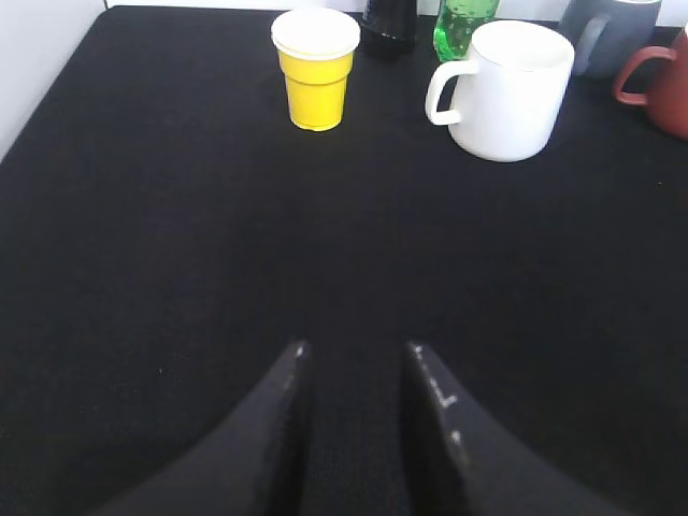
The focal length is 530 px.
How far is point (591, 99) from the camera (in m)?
0.52
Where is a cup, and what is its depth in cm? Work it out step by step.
Location: (500, 117)
Edges: (476, 153), (518, 21)
Apparent size = sqrt((518 - 476)**2 + (153 - 21)**2) = 139 px
Real size ~ 11.6 cm
Depth = focal length * real size / apparent size = 530 * 11.6 / 139 = 44.2 cm
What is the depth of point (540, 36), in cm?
44.4
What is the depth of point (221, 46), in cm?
56.4
